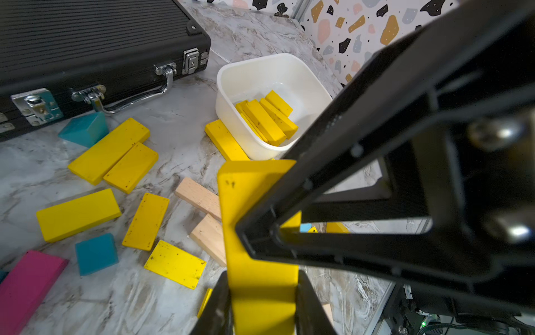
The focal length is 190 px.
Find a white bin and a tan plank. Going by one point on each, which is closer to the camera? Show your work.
White bin: pixel (279, 72), depth ≈ 42.4 cm
Tan plank: pixel (190, 191), depth ≈ 25.2 cm
Comparison: 25.2 < 42.4
Closer to the camera: tan plank
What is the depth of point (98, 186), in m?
0.22
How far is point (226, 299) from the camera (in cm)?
7.1
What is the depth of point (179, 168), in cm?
27.1
